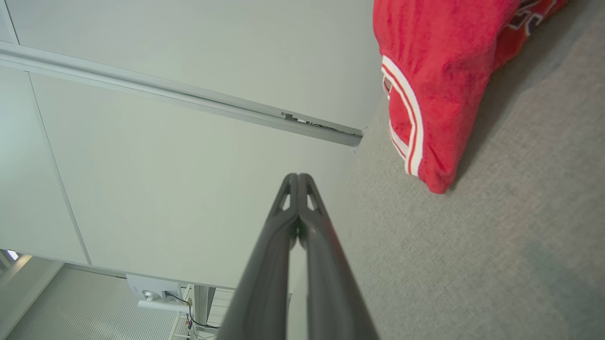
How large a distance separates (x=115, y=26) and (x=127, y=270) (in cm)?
114.8

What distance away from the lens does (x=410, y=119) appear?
0.671 ft

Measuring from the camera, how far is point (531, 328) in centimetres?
11.9

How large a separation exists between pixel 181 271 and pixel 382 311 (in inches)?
51.18

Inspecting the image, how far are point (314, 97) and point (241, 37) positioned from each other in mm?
253

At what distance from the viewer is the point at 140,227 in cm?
104.1

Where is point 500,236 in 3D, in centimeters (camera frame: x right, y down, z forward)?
(13.0, 4.4, 14.6)

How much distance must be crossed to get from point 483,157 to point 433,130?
40 mm

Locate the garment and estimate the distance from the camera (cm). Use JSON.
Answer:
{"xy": [434, 71], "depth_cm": 15.7}

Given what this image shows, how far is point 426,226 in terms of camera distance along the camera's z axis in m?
0.209

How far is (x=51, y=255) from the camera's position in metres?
1.139

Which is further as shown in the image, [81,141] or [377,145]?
[81,141]

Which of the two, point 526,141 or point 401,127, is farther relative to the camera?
point 401,127

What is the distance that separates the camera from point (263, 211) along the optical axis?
0.977m

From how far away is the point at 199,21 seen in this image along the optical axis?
0.588m

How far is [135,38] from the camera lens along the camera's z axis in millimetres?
612

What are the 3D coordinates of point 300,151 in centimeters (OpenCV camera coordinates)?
(0.2, -5.8, 80.9)

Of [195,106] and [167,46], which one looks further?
[195,106]
